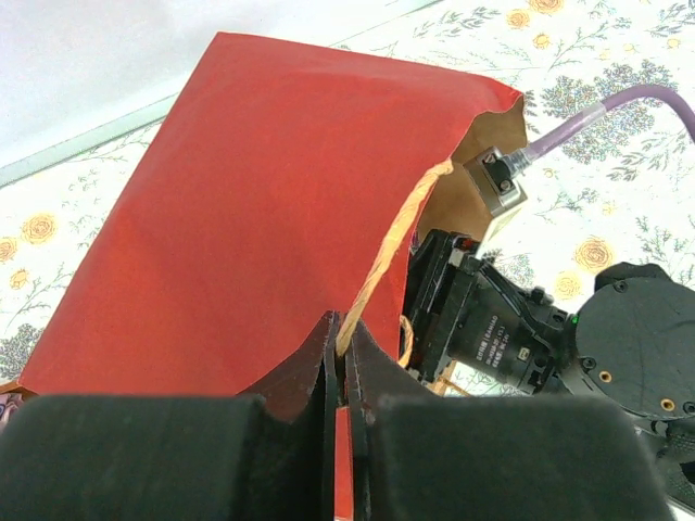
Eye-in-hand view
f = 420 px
I'm checking: the paper bag near <250, 207> further than 100 mm from the camera? (yes/no)
yes

Say the depth of the spot at <450, 300>. Give it in mm.
240 mm

Is the spot at <589, 51> farther from the camera than the spot at <238, 170>, or is it the other way around?
the spot at <589, 51>

If you stretched a string from the paper bag near <250, 207> straight to the spot at <166, 194>, how long would it be (mm)?
71 mm

